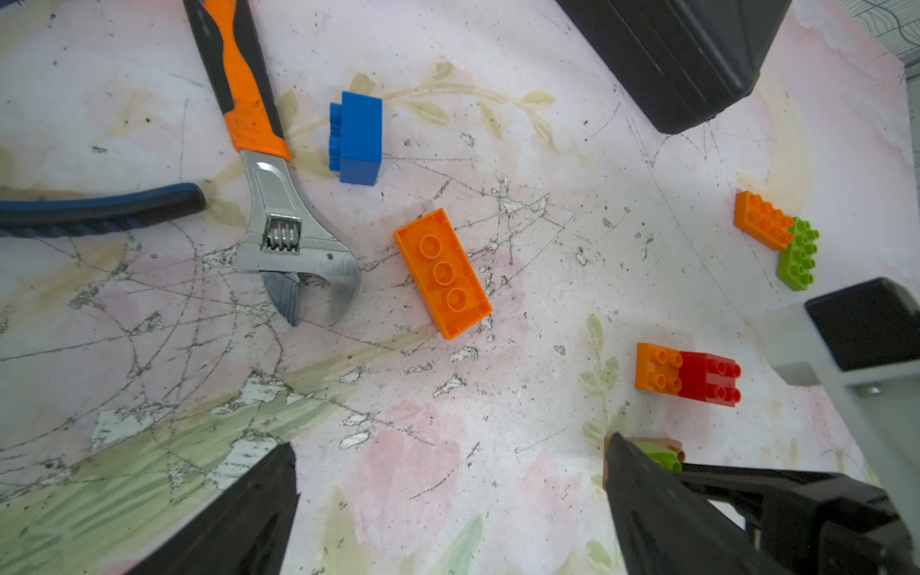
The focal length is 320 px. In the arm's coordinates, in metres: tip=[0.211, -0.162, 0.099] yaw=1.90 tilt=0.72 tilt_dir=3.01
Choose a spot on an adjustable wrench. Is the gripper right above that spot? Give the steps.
Adjustable wrench: pixel (298, 259)
Going straight down, the gripper lands at: (394, 405)
Error right in the picture: about -0.052 m
Error up in the picture: about 0.068 m
Picture right, in the arm's axes = (cos(yaw), sin(yaw)) = (cos(1.90), sin(1.90)) = (-0.323, 0.946)
Picture up, in the arm's axes = (-sin(yaw), cos(yaw)) = (-0.946, -0.323)
Move = error right * picture right + error up * picture up = -0.052 * (-0.323, 0.946) + 0.068 * (-0.946, -0.323) = (-0.048, -0.071) m
Goal = tip + move = (0.211, -0.162) + (-0.048, -0.071) = (0.163, -0.233) m
Distance to move = sqrt((-0.048)^2 + (-0.071)^2) = 0.086 m
Lined up (within 0.02 m)? 0.086 >= 0.02, so no
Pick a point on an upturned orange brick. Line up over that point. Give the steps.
Upturned orange brick: pixel (443, 274)
Going straight down, the gripper lands at: (394, 405)
Error right in the picture: about 0.023 m
Error up in the picture: about 0.067 m
Picture right, in the arm's axes = (cos(yaw), sin(yaw)) = (cos(1.90), sin(1.90)) = (-0.323, 0.946)
Picture up, in the arm's axes = (-sin(yaw), cos(yaw)) = (-0.946, -0.323)
Move = error right * picture right + error up * picture up = 0.023 * (-0.323, 0.946) + 0.067 * (-0.946, -0.323) = (-0.071, 0.000) m
Goal = tip + move = (0.211, -0.162) + (-0.071, 0.000) = (0.140, -0.162) m
Distance to move = sqrt((-0.071)^2 + 0.000^2) = 0.071 m
Lined up before moving (within 0.02 m)? 0.071 >= 0.02, so no
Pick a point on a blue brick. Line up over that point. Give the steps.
Blue brick: pixel (355, 138)
Going straight down, the gripper lands at: (394, 405)
Error right in the picture: about -0.029 m
Error up in the picture: about 0.122 m
Picture right, in the arm's axes = (cos(yaw), sin(yaw)) = (cos(1.90), sin(1.90)) = (-0.323, 0.946)
Picture up, in the arm's axes = (-sin(yaw), cos(yaw)) = (-0.946, -0.323)
Move = error right * picture right + error up * picture up = -0.029 * (-0.323, 0.946) + 0.122 * (-0.946, -0.323) = (-0.106, -0.067) m
Goal = tip + move = (0.211, -0.162) + (-0.106, -0.067) = (0.105, -0.229) m
Distance to move = sqrt((-0.106)^2 + (-0.067)^2) = 0.125 m
Lined up before moving (within 0.02 m)? 0.125 >= 0.02, so no
